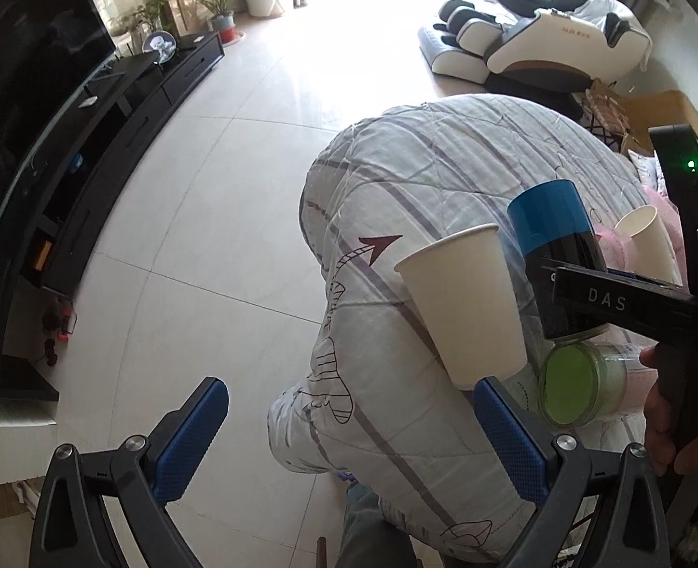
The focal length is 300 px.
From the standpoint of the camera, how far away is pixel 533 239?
7.15 inches

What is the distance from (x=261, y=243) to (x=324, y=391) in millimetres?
850

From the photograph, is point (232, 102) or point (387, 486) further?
point (232, 102)

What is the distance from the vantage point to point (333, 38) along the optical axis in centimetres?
142.4

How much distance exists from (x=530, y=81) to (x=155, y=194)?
201.5cm

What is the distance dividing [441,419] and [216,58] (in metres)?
1.960

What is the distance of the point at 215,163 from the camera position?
107.7 cm

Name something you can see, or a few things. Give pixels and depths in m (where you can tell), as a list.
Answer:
- white paper cup (460, 308): 0.154 m
- massage chair (539, 48)
- TV stand (113, 120)
- green-and-pink jar (582, 381): 0.148 m

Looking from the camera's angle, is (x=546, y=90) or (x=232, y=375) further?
(x=546, y=90)

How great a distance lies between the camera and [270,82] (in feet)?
4.093

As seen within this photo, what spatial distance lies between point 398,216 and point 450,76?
171.9cm

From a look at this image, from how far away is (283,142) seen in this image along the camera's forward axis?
1.123 meters

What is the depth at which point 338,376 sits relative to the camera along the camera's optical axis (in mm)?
209

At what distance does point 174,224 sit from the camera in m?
0.988

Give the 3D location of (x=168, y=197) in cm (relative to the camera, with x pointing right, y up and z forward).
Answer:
(-73.6, 35.8, 102.0)

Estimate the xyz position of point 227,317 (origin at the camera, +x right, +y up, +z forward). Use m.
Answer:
(-0.394, -0.107, 0.909)

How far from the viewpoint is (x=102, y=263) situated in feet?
3.018

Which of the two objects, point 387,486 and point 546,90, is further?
point 546,90
